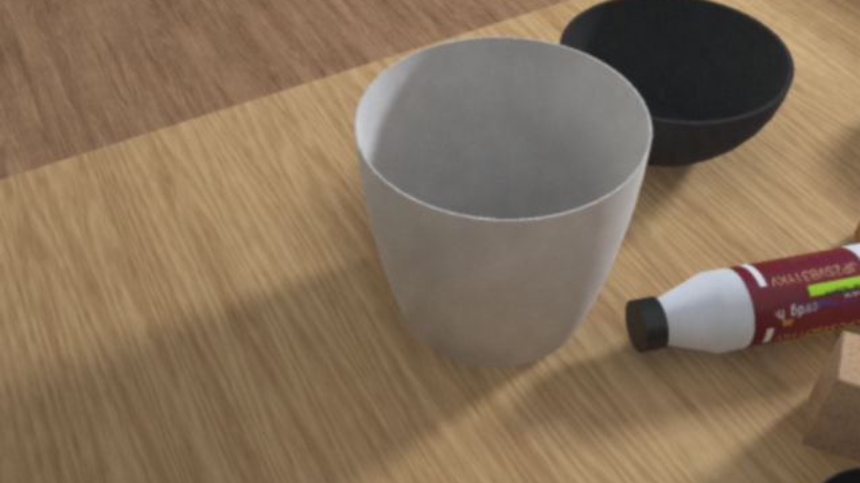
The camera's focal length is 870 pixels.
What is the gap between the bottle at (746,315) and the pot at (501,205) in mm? 17
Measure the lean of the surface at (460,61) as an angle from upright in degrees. 1
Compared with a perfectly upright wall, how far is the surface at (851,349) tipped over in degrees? 90
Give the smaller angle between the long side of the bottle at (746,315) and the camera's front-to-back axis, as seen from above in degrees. 79
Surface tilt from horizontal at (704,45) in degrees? 64
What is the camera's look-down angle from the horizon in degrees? 46
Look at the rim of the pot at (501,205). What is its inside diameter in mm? 148
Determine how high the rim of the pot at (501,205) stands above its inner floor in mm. 132
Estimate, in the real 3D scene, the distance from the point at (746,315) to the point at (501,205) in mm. 170
